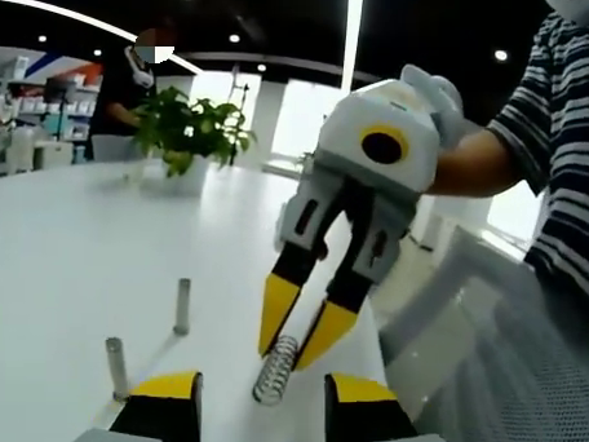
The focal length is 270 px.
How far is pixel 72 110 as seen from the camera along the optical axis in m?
3.090

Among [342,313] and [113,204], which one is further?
[113,204]

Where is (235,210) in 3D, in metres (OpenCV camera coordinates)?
(-0.159, -0.031, 0.733)

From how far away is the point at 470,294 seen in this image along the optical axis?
25.6 cm

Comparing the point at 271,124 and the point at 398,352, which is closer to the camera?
the point at 398,352

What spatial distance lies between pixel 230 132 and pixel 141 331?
678 mm

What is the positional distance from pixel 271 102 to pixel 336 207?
200.03 inches

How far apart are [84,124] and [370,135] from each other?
16.293ft

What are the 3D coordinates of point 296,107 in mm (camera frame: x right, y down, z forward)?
(66, -2077, 4728)

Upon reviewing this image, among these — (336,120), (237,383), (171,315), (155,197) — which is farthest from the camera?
(155,197)

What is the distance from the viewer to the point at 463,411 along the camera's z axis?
7.11 inches

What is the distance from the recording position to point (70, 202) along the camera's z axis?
489 mm

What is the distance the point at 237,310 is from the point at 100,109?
51.15 inches

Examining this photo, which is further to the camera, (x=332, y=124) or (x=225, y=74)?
(x=225, y=74)

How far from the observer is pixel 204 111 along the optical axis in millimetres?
718

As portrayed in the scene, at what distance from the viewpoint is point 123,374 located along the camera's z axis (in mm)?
134

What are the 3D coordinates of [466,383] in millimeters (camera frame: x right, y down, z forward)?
(184, 159, 204)

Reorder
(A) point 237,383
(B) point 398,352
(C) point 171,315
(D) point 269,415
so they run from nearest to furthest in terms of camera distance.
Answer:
(D) point 269,415, (A) point 237,383, (C) point 171,315, (B) point 398,352

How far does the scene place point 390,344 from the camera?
1.027 feet

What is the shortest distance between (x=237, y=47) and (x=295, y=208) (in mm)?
5150

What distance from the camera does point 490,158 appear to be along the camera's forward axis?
27.8 centimetres

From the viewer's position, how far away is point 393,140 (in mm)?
135

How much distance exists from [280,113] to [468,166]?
16.124 ft
